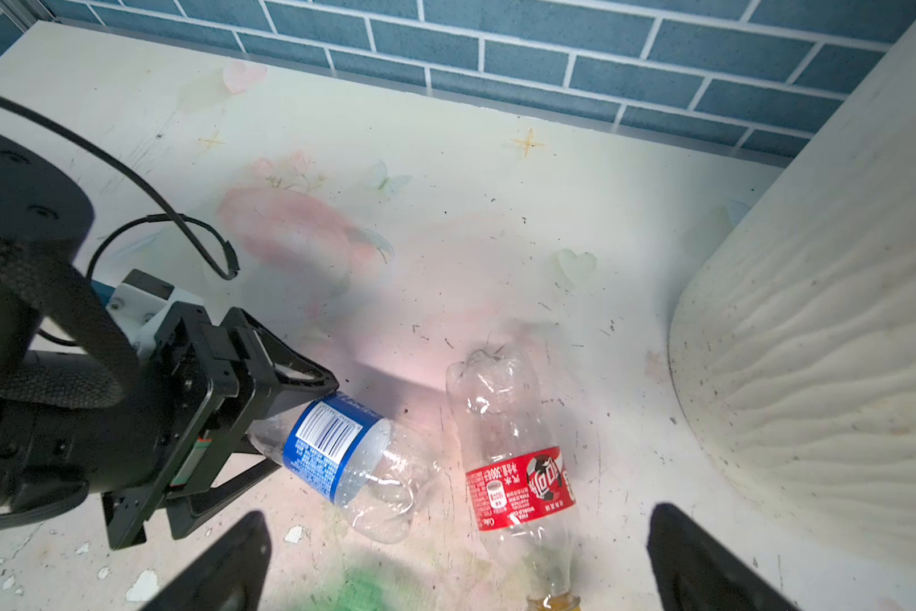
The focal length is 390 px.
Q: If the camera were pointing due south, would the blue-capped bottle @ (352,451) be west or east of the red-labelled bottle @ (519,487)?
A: east
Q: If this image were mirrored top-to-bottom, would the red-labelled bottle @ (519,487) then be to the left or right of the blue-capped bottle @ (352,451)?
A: right
